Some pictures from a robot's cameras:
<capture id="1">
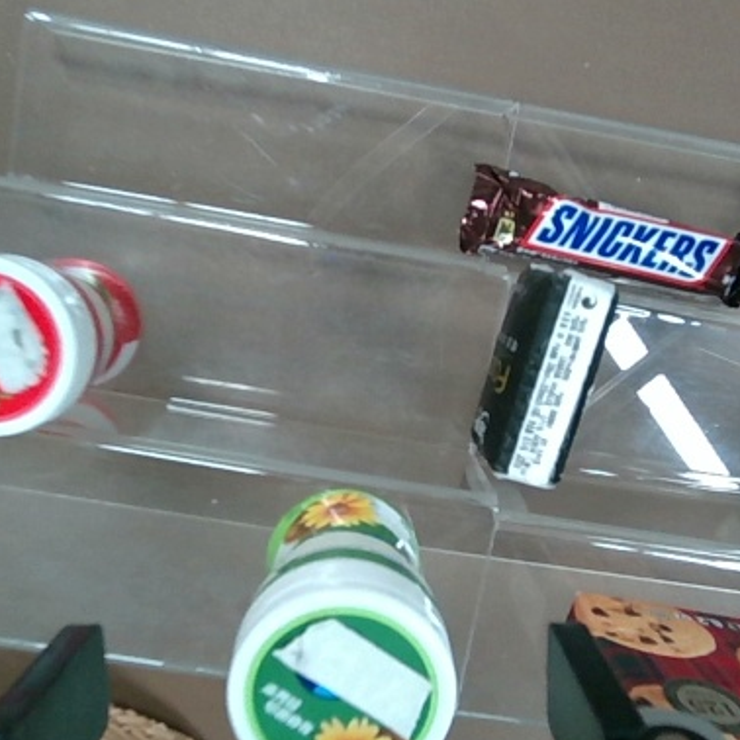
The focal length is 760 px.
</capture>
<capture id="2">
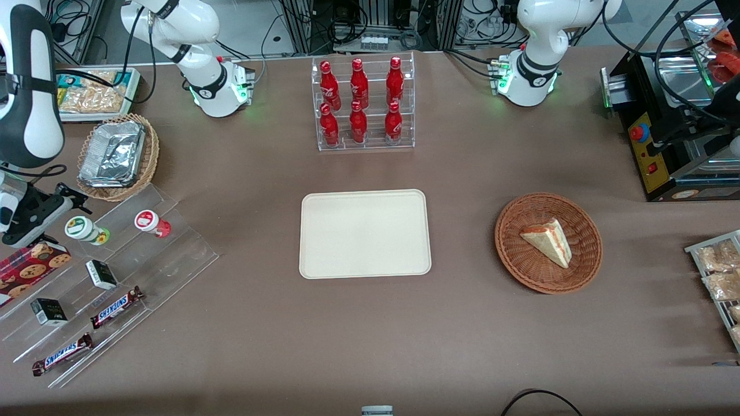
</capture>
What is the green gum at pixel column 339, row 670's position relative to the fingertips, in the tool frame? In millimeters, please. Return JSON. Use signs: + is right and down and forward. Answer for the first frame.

{"right_mm": 1, "down_mm": 18, "forward_mm": 18}

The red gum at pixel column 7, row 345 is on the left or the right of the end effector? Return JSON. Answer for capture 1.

{"answer": "left"}

